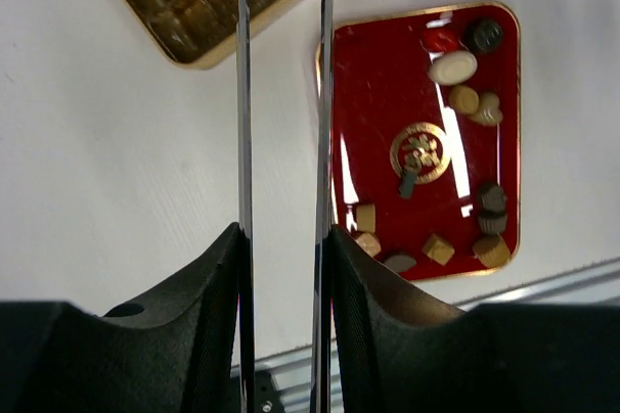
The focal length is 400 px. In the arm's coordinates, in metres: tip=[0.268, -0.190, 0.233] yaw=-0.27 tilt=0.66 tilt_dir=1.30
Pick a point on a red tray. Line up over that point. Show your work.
Red tray: pixel (387, 99)
Spot straight below the gripper: (285, 151)
Error right in the picture ≈ 0.088 m
Error up in the picture ≈ 0.046 m
Picture right, in the arm's axes = (cos(yaw), sin(yaw)) = (cos(-0.27), sin(-0.27)) = (0.964, -0.267)
Picture up, in the arm's axes = (-sin(yaw), cos(yaw)) = (0.267, 0.964)
Move = error right · picture right + error up · picture up = 0.088 · (0.964, -0.267) + 0.046 · (0.267, 0.964) = (0.097, 0.021) m
New position = tip + move = (0.268, -0.190) + (0.097, 0.021) = (0.365, -0.169) m
Length of the move = √(0.097² + 0.021²) = 0.099 m
Already lined up (within 0.02 m)? 0.099 ≥ 0.02, so no
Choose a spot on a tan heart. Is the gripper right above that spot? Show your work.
Tan heart: pixel (489, 115)
Spot straight below the gripper: (285, 151)
Error right in the picture ≈ 0.174 m
Error up in the picture ≈ 0.034 m
Picture right, in the arm's axes = (cos(yaw), sin(yaw)) = (cos(-0.27), sin(-0.27)) = (0.964, -0.267)
Picture up, in the arm's axes = (-sin(yaw), cos(yaw)) = (0.267, 0.964)
Move = error right · picture right + error up · picture up = 0.174 · (0.964, -0.267) + 0.034 · (0.267, 0.964) = (0.177, -0.014) m
New position = tip + move = (0.268, -0.190) + (0.177, -0.014) = (0.445, -0.204) m
Length of the move = √(0.177² + (-0.014)²) = 0.178 m
Lined up (within 0.02 m)? 0.178 ≥ 0.02, so no
